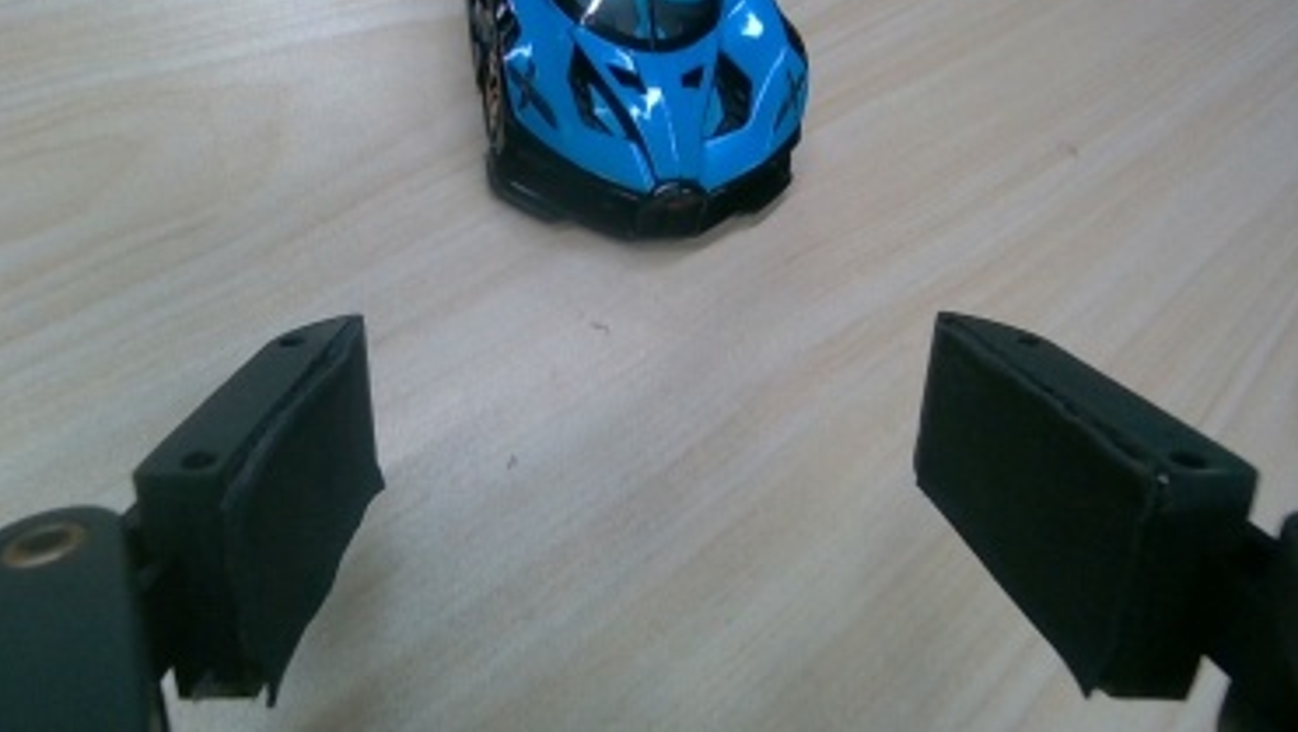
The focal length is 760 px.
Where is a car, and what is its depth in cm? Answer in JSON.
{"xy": [638, 54], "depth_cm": 15.2}
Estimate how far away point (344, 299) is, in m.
0.137
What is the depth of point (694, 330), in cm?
15.0
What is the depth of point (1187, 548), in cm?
6.4
